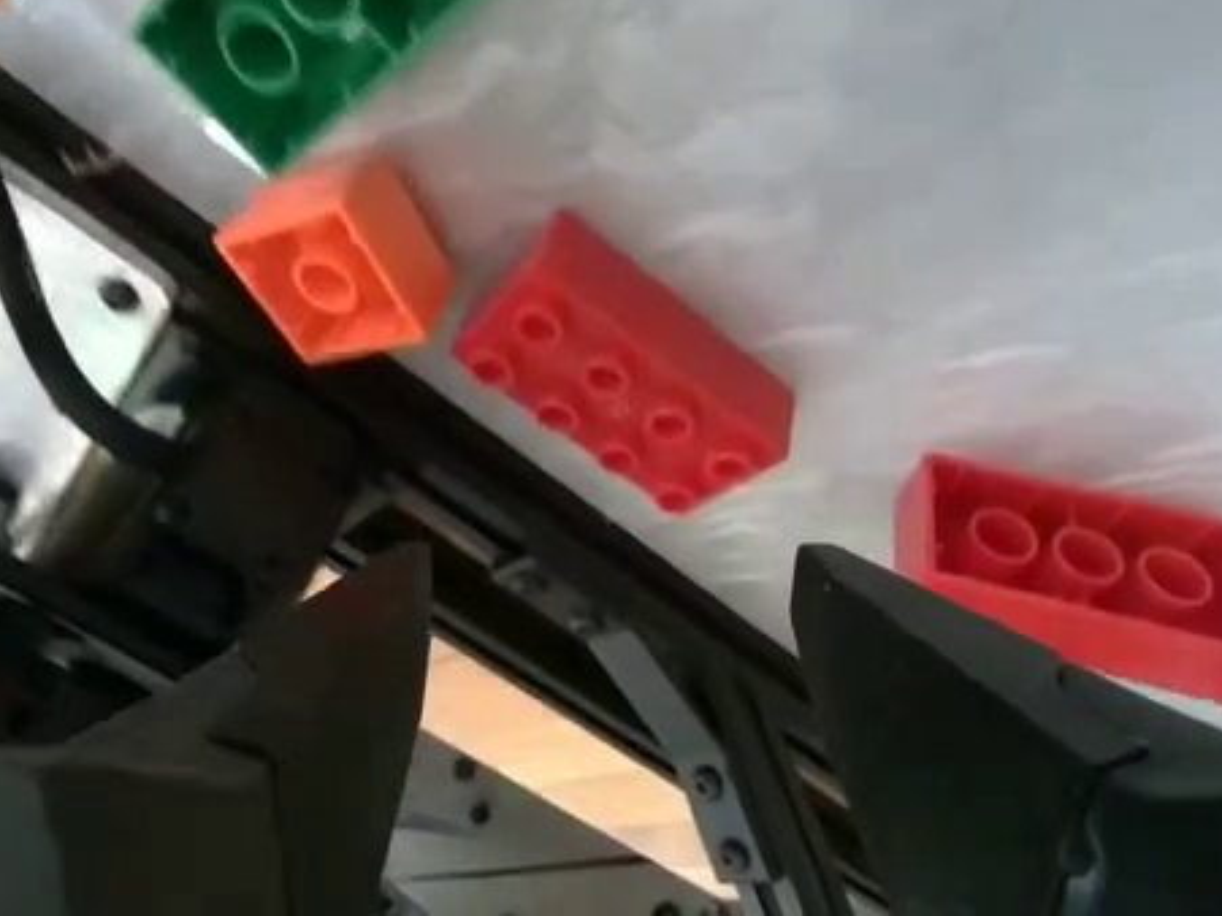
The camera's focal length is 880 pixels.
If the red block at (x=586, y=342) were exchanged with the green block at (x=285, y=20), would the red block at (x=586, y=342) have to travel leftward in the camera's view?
yes
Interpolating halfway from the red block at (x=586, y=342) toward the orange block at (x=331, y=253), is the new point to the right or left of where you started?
left
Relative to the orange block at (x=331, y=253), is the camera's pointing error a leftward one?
no
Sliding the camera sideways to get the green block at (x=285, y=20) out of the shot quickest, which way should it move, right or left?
right
